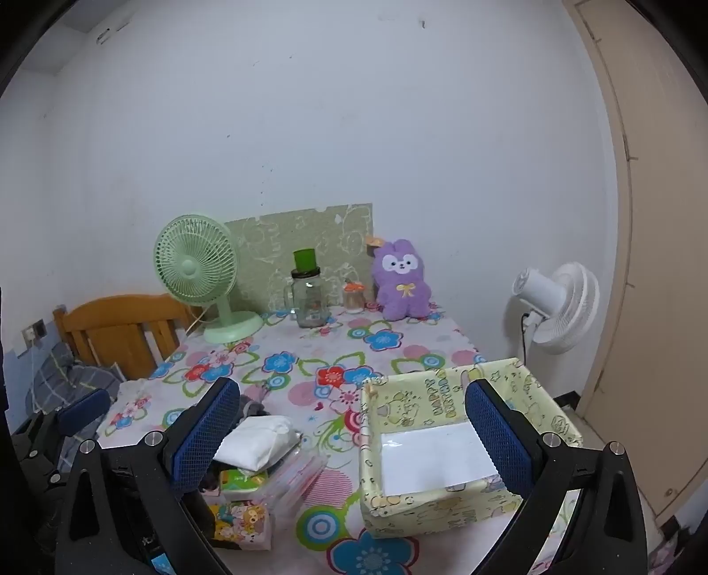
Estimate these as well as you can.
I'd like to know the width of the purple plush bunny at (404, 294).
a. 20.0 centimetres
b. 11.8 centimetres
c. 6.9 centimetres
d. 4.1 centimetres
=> b. 11.8 centimetres
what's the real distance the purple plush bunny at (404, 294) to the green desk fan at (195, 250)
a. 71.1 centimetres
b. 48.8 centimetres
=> b. 48.8 centimetres
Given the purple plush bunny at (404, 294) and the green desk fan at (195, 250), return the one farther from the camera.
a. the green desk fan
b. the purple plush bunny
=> b. the purple plush bunny
